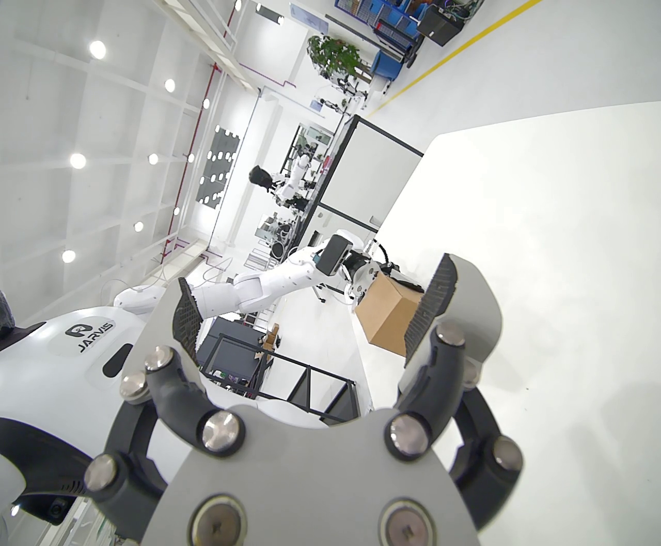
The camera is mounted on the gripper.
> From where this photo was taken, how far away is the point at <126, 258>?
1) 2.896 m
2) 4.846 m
2
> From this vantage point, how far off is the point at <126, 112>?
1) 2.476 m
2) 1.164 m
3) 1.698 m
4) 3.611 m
4
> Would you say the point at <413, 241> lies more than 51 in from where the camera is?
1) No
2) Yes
1
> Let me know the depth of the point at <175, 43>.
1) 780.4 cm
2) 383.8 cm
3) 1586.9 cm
2
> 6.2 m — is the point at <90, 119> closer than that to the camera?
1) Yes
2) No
1
